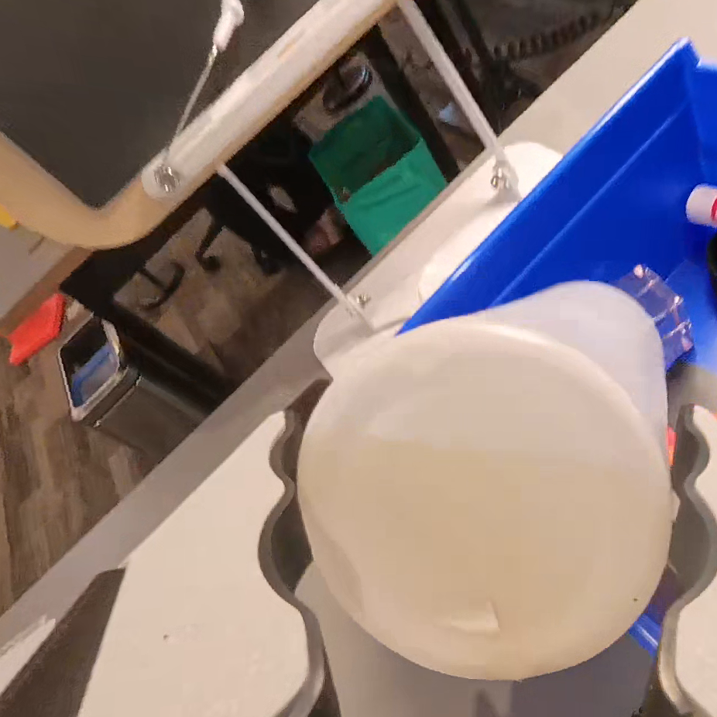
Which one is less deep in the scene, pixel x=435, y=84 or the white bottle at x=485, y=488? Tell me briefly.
The white bottle at x=485, y=488 is closer.
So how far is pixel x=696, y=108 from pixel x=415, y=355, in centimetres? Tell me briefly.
Approximately 28 cm.
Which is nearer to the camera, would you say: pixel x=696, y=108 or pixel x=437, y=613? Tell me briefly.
That would be pixel x=437, y=613.
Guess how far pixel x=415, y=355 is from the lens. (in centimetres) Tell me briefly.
Roughly 10 cm.
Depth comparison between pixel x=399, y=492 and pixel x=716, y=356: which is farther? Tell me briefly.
Pixel x=716, y=356 lies farther out.
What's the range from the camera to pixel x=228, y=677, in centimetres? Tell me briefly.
7 cm from the camera.
